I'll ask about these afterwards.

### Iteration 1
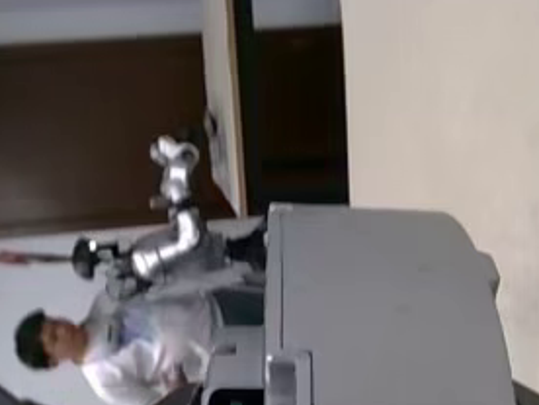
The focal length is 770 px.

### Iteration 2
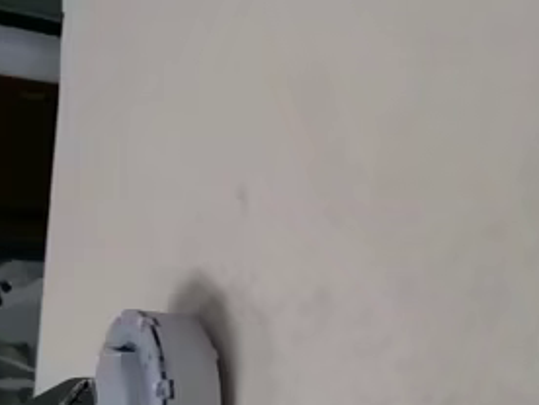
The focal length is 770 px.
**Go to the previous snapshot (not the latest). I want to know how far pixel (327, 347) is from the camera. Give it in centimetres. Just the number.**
7.7

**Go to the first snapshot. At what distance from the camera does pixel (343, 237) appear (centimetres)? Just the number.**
9.0

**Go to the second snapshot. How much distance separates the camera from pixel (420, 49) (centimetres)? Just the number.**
21.1

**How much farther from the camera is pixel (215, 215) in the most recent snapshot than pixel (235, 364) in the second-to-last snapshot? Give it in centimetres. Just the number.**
23.9

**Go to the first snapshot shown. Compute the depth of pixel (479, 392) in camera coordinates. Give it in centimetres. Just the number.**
7.4

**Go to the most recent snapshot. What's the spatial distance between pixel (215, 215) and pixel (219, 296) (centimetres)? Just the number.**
3.4

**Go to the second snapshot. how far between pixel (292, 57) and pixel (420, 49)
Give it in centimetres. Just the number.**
7.6

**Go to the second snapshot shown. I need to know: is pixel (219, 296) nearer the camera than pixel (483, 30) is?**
no

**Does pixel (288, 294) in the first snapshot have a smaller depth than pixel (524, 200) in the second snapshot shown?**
yes

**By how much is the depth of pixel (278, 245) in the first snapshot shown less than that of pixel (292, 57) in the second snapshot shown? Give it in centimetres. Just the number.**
18.9

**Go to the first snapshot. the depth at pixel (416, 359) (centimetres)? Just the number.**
7.6

